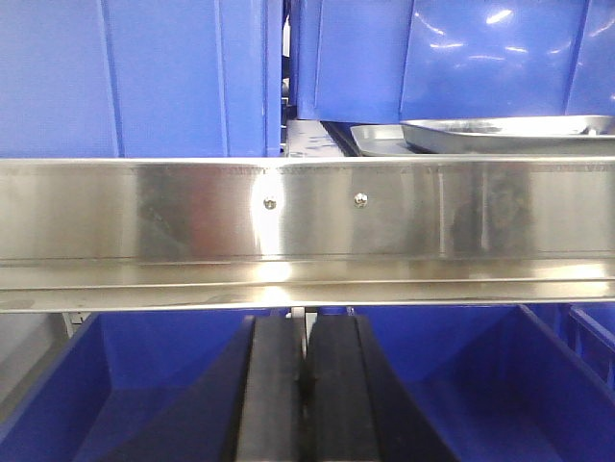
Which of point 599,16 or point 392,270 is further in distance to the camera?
point 599,16

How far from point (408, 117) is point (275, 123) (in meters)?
0.24

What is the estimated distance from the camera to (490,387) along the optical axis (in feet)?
2.90

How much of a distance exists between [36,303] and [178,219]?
0.11 m

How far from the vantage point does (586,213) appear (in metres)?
0.30

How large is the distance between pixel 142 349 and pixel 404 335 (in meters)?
0.48

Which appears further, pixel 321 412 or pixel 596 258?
pixel 596 258

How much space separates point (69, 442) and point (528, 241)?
2.407ft

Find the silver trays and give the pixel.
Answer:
(504, 132)

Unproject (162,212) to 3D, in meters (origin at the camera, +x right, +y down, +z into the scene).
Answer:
(-0.082, 0.002, 0.297)

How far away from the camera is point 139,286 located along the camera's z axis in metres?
0.31

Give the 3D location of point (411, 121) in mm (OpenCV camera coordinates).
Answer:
(124, -92, 503)

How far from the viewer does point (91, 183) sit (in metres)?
0.29

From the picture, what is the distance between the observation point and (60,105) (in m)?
0.31

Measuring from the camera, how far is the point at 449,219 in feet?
1.00

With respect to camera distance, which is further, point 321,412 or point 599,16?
point 599,16

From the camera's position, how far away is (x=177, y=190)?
0.29m

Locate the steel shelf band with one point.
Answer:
[307,226]

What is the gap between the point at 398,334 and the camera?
34.48 inches
